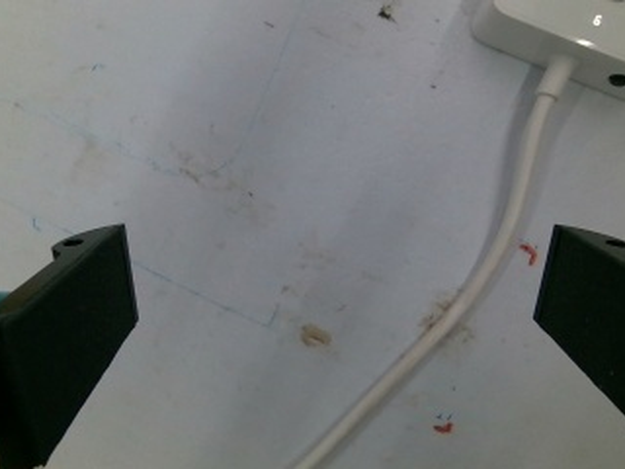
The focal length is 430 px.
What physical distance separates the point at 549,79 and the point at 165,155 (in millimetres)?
189

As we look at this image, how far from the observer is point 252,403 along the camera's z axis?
22.5 cm

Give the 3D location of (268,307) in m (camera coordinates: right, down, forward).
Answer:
(-0.023, 0.038, 0.222)

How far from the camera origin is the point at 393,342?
21.7 centimetres

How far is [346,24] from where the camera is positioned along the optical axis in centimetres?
21.2

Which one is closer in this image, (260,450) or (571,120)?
(571,120)

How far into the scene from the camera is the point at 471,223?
8.33 inches

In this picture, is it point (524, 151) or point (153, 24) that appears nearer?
point (524, 151)

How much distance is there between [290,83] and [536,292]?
16.0 cm

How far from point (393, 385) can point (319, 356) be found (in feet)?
0.131

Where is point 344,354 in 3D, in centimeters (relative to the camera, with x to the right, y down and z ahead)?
(1.7, 6.2, 22.0)

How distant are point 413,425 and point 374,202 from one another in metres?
0.116

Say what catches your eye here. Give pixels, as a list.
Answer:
- cable (508, 243)

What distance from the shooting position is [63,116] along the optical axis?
0.748 feet

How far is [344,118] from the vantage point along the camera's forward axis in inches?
8.45

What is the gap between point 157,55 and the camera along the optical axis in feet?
0.727

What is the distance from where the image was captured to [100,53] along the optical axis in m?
0.224
